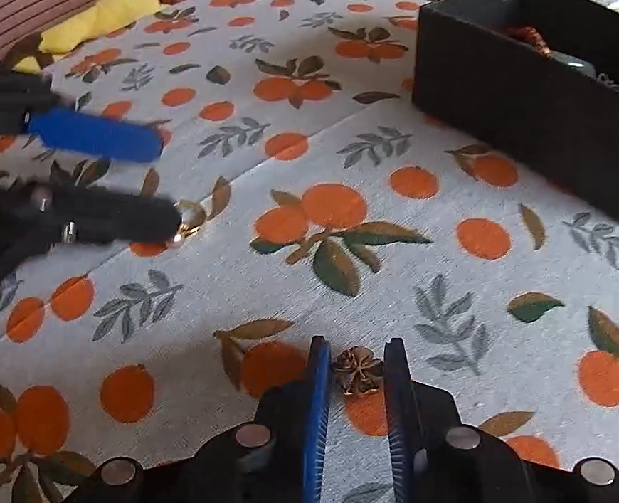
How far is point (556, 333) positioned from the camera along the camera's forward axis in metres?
0.13

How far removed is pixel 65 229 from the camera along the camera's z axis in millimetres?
114

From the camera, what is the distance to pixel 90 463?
11.5 cm

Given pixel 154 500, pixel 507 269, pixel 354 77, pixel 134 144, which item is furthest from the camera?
pixel 354 77

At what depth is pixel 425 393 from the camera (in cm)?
9.3

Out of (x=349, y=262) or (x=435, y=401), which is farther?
(x=349, y=262)

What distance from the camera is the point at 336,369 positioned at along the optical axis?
12.6 centimetres

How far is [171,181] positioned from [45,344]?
0.09 meters

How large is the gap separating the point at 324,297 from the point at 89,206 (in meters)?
0.08

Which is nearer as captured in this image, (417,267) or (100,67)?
(417,267)

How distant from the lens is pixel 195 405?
0.415 ft

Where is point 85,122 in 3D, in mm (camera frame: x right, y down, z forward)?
(-93, -52, 157)

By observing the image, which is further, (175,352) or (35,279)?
(35,279)

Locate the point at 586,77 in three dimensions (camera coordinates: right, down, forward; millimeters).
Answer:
(103, -66, 132)

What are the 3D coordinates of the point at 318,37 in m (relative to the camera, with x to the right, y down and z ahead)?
(0.003, -0.146, 0.275)

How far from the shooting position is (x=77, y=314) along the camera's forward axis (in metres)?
0.15

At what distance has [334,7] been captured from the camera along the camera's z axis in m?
0.31

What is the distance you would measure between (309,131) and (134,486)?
0.574 feet

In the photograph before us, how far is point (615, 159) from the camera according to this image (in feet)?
0.47

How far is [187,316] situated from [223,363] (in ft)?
0.08

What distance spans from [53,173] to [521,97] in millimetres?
232

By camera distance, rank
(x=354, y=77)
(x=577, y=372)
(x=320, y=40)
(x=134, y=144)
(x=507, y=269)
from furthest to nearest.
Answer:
(x=320, y=40), (x=354, y=77), (x=134, y=144), (x=507, y=269), (x=577, y=372)

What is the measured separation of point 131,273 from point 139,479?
0.341ft
